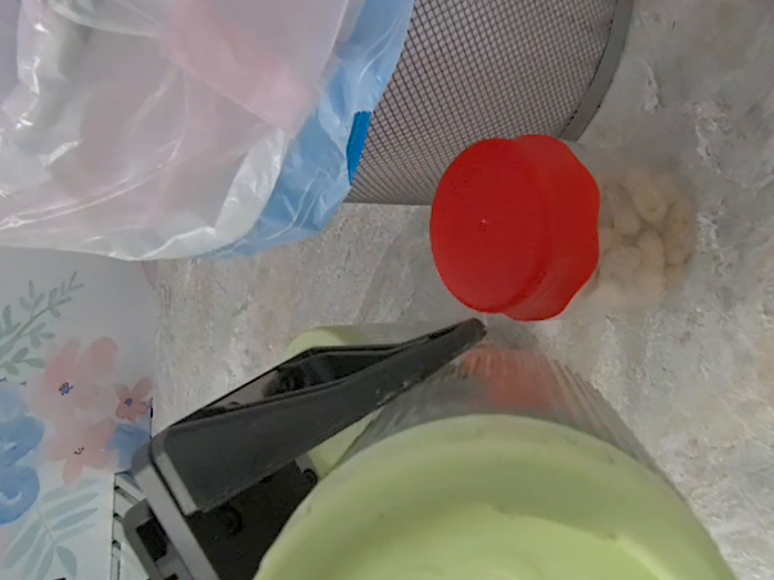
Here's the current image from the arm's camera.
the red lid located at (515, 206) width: 7.1 centimeters
